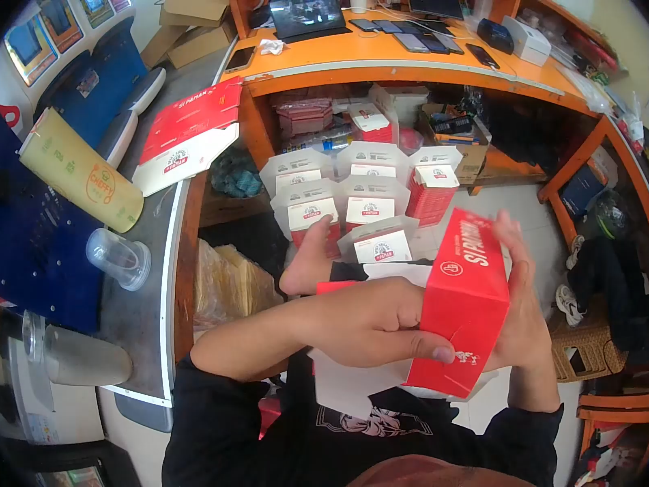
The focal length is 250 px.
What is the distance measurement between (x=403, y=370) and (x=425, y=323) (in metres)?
0.073

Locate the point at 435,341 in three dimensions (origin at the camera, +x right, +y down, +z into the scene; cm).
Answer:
(8.0, 7.1, 15.9)

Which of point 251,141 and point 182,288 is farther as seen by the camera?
point 251,141

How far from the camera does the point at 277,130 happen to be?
123.6 cm

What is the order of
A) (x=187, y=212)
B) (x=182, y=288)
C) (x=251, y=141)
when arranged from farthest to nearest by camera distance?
(x=251, y=141) → (x=187, y=212) → (x=182, y=288)

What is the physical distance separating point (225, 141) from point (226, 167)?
58.1cm

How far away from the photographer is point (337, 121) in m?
1.286

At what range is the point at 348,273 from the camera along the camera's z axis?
22.52 inches

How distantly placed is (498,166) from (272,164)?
123.7cm

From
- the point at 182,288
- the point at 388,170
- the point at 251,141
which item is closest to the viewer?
the point at 182,288

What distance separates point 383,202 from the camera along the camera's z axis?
35.63 inches

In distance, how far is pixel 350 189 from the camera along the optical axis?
2.987 feet

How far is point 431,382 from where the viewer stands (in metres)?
0.179

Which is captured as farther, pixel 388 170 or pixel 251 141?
pixel 388 170

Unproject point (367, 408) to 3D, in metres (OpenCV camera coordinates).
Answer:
(0.035, 0.138, 0.175)

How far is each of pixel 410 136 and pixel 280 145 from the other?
69.8cm

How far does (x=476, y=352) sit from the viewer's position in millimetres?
147

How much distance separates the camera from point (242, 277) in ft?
2.150

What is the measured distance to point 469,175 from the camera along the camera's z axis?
103.9 centimetres

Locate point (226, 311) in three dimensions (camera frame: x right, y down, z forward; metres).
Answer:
(-0.222, 0.153, 0.520)

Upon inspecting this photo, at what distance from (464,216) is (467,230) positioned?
44 mm

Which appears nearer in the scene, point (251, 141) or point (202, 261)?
point (202, 261)

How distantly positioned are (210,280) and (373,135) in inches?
28.52
